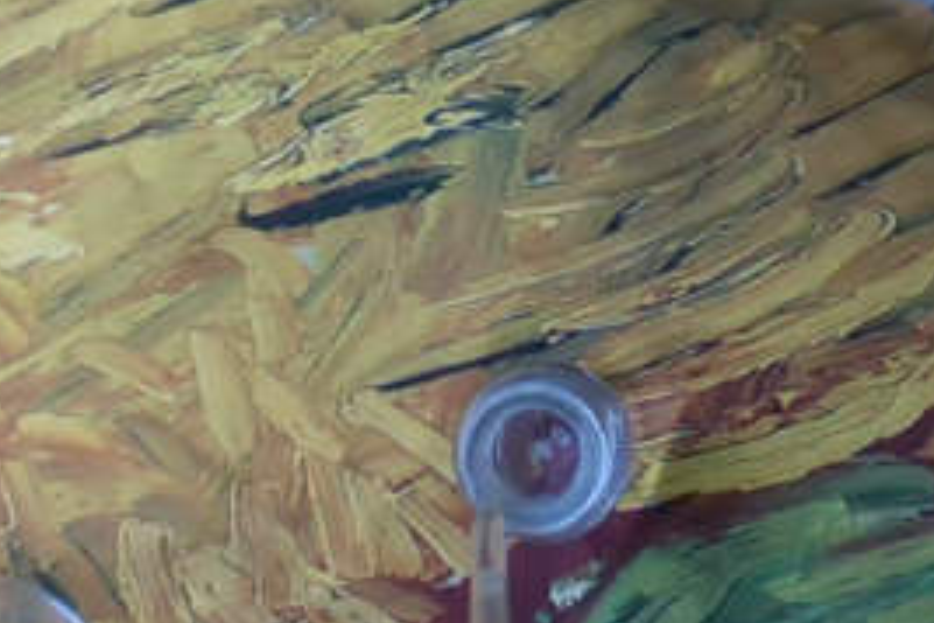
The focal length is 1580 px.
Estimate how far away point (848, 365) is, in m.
0.439
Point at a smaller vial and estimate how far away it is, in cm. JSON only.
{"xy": [547, 442], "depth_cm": 37.8}
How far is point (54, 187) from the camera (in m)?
0.466
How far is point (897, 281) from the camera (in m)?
0.439
